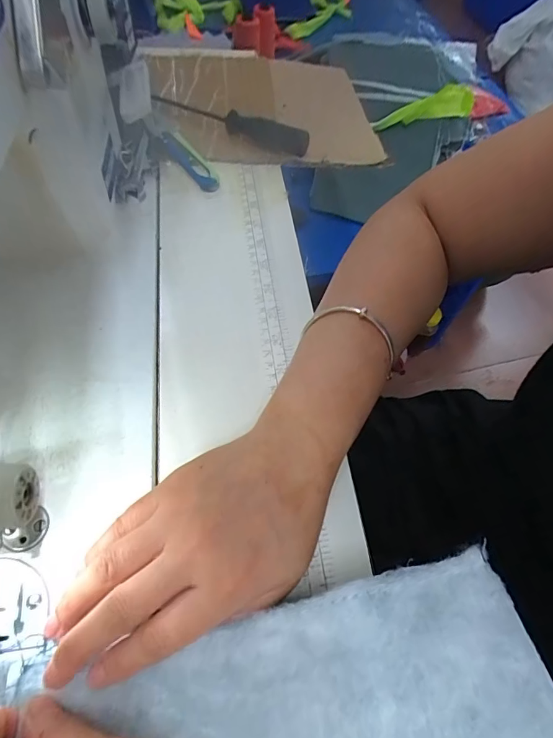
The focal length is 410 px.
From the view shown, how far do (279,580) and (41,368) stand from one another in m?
0.215

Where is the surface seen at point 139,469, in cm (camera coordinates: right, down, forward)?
(-8.7, 6.4, 25.8)

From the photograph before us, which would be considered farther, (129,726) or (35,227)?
(35,227)

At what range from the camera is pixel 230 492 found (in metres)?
0.207

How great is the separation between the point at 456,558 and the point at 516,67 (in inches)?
82.47

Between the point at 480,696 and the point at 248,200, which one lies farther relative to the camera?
the point at 248,200

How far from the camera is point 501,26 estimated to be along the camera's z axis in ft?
5.539

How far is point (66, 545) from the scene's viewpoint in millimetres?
232

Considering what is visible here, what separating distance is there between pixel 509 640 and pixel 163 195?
1.343 ft

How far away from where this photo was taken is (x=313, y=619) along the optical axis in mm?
197

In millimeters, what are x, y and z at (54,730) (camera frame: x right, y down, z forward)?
(-95, 154, 174)

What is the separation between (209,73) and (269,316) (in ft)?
1.299

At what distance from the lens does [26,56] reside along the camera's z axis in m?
0.196

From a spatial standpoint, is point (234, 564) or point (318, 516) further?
point (318, 516)

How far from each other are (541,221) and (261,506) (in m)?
0.230

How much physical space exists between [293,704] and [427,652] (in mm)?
66

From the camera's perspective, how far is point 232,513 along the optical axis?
202mm

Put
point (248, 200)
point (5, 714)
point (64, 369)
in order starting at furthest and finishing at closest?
point (248, 200), point (64, 369), point (5, 714)

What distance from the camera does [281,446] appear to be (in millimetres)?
223

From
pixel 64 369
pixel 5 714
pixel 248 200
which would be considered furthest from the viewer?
pixel 248 200

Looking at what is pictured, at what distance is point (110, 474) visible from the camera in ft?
0.834

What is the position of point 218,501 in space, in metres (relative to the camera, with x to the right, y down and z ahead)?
(-0.029, 0.067, 0.205)

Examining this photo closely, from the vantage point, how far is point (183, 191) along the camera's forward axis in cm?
38.6
